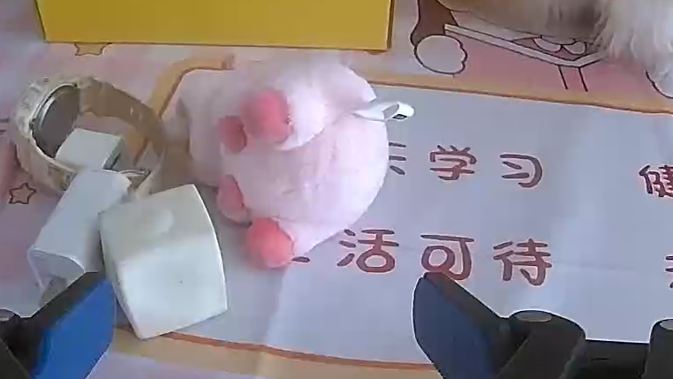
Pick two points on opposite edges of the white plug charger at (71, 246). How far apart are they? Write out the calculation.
Real size ~ 6.1 cm
Edges: (42, 294), (117, 171)
Size in the image = sqrt((117 - 42)**2 + (294 - 171)**2) = 144 px
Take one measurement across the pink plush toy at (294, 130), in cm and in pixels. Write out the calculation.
Real size ~ 8.2 cm
Edges: (214, 190), (365, 79)
Size in the image = sqrt((365 - 214)**2 + (190 - 79)**2) = 187 px
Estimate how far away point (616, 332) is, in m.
0.243
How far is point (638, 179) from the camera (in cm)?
31.1
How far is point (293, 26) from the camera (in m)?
0.408
